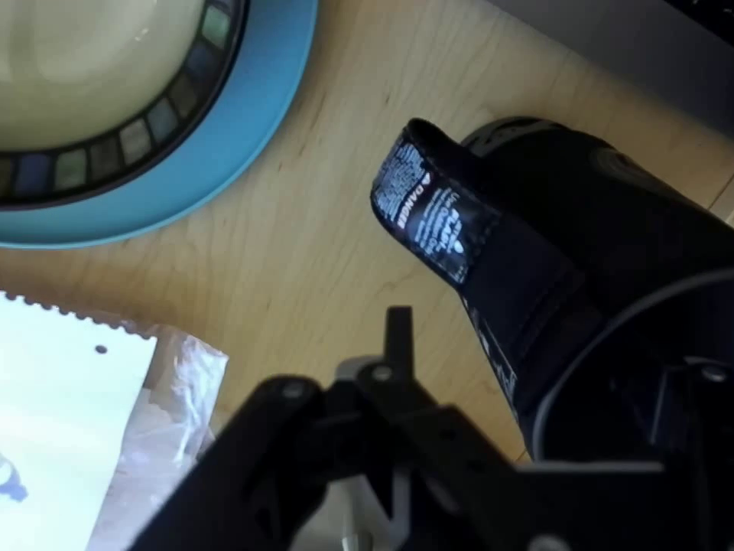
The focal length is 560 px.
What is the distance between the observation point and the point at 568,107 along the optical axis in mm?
297

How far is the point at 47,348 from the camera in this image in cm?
30.0

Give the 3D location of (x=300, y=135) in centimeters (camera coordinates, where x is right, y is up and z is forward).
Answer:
(-3.3, 7.1, 29.0)

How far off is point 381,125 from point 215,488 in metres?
0.233

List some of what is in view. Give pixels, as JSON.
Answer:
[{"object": "cup", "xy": [638, 223]}]

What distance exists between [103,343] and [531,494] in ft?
0.896

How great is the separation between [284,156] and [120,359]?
0.136 m

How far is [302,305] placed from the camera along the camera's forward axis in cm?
34.3

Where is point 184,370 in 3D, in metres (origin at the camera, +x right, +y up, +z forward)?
(-0.103, -0.054, 0.327)

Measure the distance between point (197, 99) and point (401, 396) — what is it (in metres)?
0.152

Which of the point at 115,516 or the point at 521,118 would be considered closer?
the point at 521,118

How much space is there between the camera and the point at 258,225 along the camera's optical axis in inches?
12.31

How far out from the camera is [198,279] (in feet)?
1.066

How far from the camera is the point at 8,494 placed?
0.345 m

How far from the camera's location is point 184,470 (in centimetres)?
35.8

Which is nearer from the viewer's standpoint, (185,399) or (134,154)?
(134,154)

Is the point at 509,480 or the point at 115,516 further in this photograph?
the point at 115,516

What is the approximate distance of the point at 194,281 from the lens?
0.325 m
